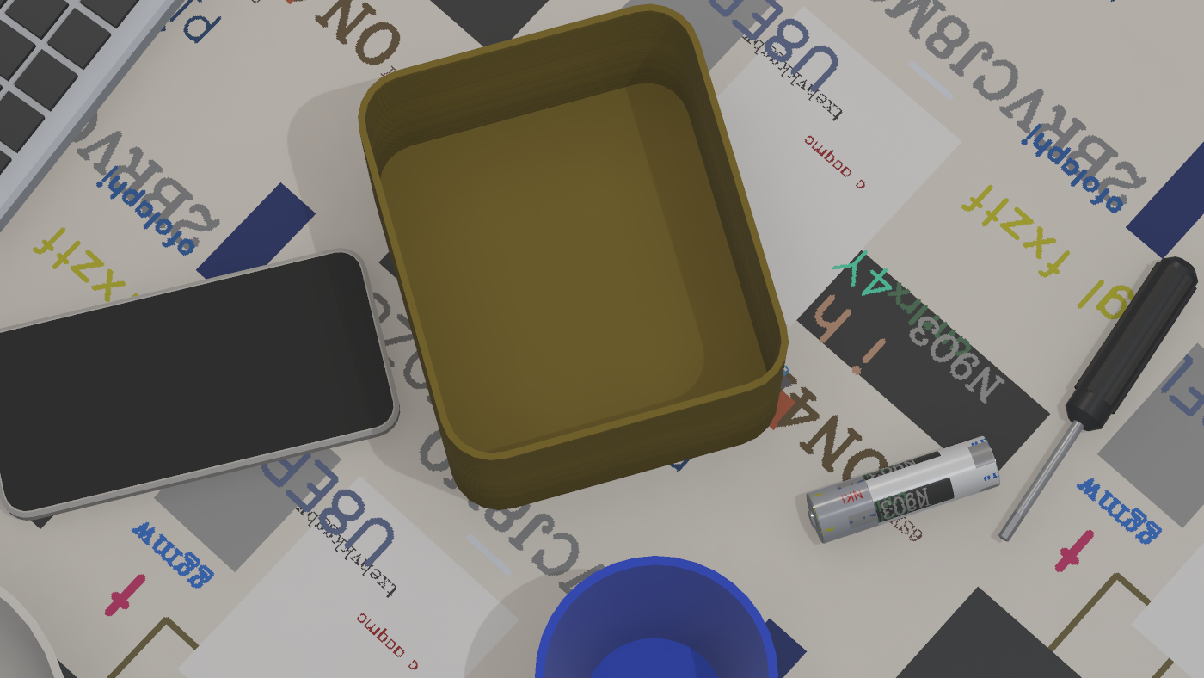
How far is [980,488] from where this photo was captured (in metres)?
1.334

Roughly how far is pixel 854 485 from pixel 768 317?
2.82 inches

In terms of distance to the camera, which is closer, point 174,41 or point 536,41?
point 536,41

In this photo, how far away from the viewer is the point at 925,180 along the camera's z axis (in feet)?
4.508

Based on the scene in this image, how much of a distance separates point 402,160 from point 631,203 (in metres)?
0.083

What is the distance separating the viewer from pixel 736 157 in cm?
137.6

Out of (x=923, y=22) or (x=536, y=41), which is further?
(x=923, y=22)

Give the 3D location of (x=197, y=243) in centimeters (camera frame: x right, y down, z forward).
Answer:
(-14.3, -3.4, 137.0)

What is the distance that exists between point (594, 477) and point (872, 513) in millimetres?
96

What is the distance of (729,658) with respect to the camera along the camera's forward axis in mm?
1304

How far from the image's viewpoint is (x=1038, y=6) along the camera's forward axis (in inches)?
54.70

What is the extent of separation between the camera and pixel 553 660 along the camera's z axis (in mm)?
1267

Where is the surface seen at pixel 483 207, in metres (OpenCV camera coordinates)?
(-0.042, -0.046, 1.369)

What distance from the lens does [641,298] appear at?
136.1 centimetres

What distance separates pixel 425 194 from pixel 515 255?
3.9 centimetres

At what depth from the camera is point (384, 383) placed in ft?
4.424
